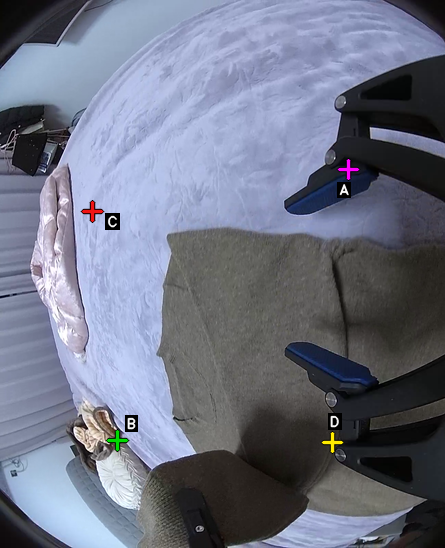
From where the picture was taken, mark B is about 0.55 m away.
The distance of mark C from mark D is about 0.52 m.
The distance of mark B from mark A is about 0.98 m.
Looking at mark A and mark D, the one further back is mark D.
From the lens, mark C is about 0.33 m away.
